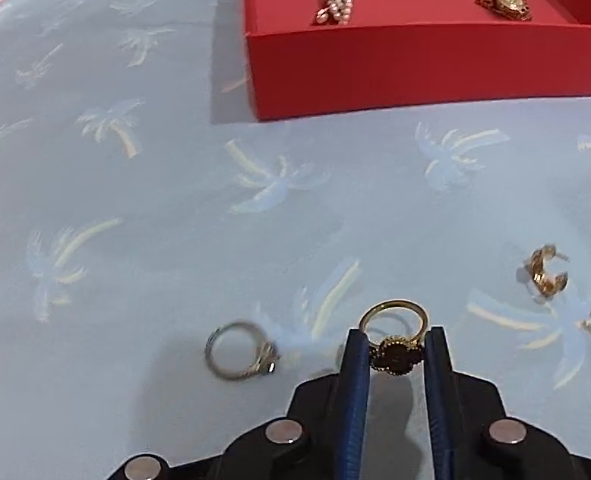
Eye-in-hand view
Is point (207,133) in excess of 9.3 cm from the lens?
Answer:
Yep
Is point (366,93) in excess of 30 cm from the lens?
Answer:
Nope
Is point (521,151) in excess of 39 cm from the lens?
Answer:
Nope
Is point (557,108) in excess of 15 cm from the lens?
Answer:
Yep
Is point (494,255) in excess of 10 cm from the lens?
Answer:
Yep
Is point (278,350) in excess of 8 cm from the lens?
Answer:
Yep
